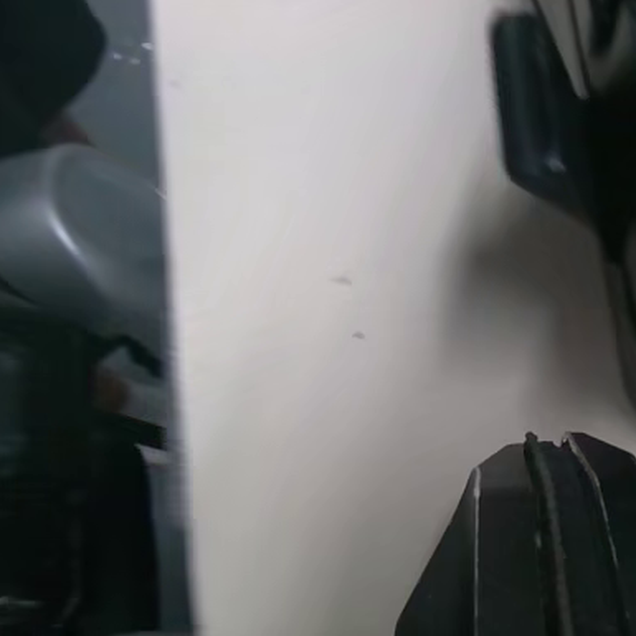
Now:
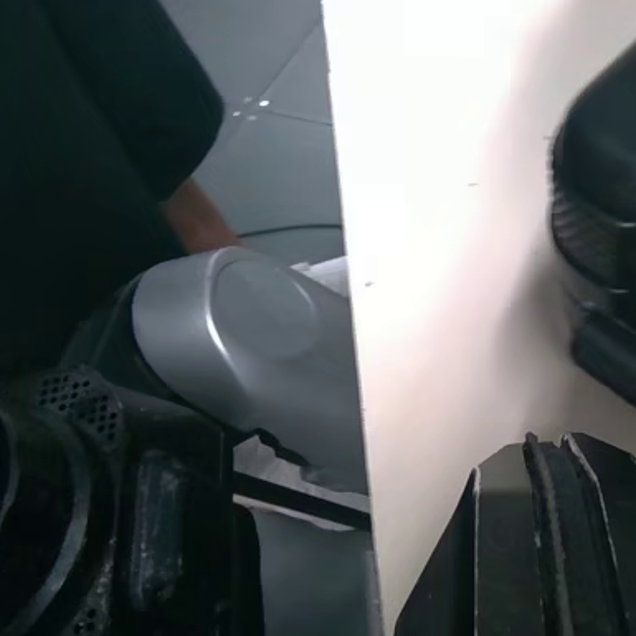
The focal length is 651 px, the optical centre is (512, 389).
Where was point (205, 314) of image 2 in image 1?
[47, 210]
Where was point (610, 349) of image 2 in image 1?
moved
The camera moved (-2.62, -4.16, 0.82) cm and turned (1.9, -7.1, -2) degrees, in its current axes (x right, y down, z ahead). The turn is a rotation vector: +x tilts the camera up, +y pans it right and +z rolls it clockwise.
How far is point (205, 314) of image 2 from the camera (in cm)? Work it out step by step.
Same point in image 1: (47, 210)
Lens distortion: too large to triangulate
Estimated depth ≈ 30.4 cm
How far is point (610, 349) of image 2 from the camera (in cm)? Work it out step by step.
Same point in image 1: it moved, so can't triangulate
Estimated depth ≈ 8.8 cm
